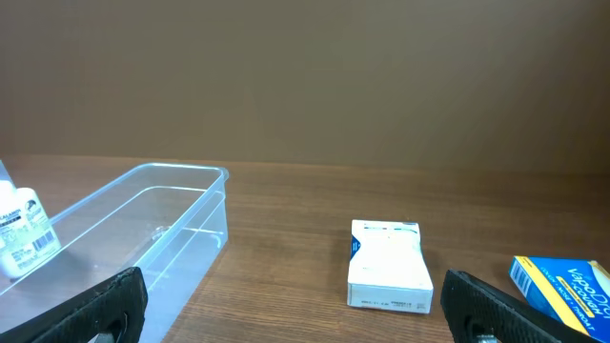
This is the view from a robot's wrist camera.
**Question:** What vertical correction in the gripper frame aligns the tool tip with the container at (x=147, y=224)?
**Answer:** 16.3 cm down

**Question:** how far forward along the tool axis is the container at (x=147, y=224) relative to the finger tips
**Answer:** roughly 26.8 cm

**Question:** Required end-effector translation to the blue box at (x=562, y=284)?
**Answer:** 24.9 cm right, then 15.1 cm down, then 15.2 cm forward

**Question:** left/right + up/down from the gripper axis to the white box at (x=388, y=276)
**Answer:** 8.3 cm right, then 14.7 cm down

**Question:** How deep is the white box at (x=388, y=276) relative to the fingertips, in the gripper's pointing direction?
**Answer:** roughly 15.9 cm

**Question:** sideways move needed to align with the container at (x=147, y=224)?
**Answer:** 20.7 cm left

